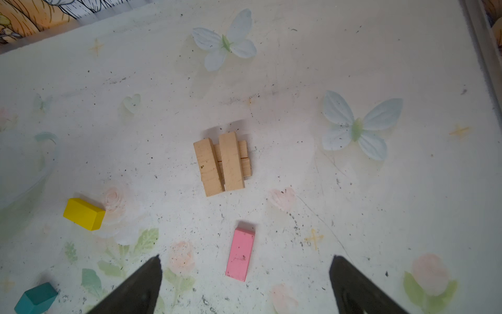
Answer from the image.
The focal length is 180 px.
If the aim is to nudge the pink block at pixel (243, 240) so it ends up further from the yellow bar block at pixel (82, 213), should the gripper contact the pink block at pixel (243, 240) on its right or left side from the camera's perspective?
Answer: left
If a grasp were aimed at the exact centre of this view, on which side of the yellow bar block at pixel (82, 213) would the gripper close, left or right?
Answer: right
